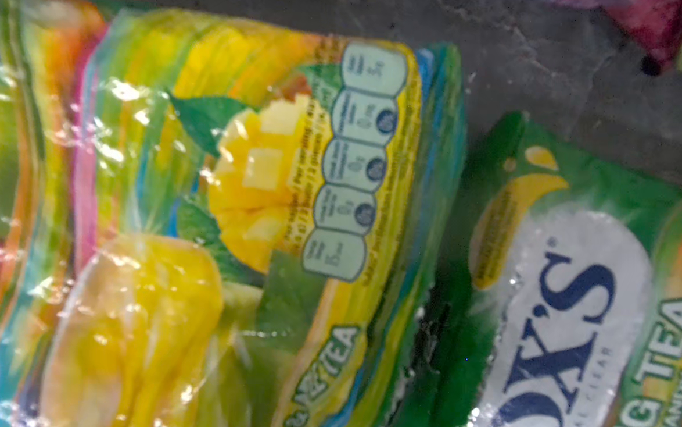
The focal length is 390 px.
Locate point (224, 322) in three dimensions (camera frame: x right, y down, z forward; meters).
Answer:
(-0.022, 0.020, 0.073)

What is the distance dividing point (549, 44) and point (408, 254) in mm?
84

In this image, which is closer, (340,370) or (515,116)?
(340,370)

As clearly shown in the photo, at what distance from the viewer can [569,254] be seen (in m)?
0.10

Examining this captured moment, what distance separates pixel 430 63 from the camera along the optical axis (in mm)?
77

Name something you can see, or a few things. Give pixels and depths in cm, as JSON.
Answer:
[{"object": "green-yellow packet", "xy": [137, 262], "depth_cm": 6.9}]

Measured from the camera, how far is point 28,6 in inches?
2.66

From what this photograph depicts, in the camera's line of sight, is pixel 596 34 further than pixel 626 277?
Yes

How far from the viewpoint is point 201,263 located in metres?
0.07

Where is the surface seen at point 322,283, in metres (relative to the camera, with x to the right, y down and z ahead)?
(-0.004, 0.013, 0.075)

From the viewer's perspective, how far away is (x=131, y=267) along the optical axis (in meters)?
0.07

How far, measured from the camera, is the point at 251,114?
71mm

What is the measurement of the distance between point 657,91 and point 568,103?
0.101ft

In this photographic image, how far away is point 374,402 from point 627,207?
0.08m

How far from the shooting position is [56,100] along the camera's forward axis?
0.216 feet

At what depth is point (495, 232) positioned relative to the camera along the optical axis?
0.11 meters

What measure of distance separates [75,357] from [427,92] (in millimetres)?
80

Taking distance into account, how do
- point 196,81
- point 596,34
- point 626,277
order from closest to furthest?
point 196,81, point 626,277, point 596,34
